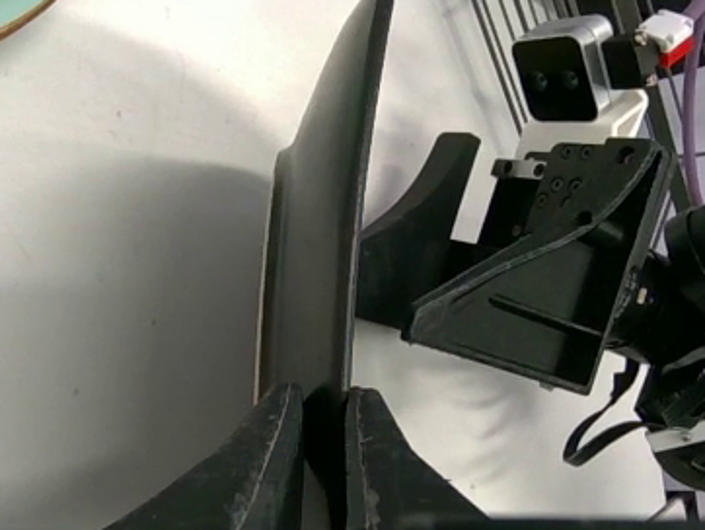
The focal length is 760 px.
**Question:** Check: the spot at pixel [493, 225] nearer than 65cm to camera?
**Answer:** Yes

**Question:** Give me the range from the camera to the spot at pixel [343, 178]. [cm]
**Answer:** 14.8cm

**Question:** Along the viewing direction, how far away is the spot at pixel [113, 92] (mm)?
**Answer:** 267mm

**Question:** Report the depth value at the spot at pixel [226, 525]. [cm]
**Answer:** 7.9cm

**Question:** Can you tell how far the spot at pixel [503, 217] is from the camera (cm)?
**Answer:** 35.8cm

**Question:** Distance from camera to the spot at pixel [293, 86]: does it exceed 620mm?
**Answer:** No

